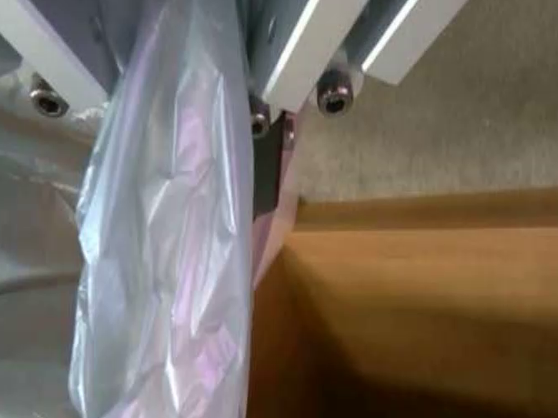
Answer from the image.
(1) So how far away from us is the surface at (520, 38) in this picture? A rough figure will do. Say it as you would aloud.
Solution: Thirty-eight centimetres
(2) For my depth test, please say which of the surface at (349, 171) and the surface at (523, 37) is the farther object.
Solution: The surface at (349, 171)
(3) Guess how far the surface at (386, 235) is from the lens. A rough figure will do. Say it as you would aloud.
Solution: Forty-six centimetres
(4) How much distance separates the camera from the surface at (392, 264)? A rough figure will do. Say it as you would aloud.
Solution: Forty-seven centimetres
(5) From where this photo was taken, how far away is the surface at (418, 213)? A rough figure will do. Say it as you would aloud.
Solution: Forty-seven centimetres
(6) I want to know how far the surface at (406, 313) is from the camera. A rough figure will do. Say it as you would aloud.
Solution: Fifty centimetres
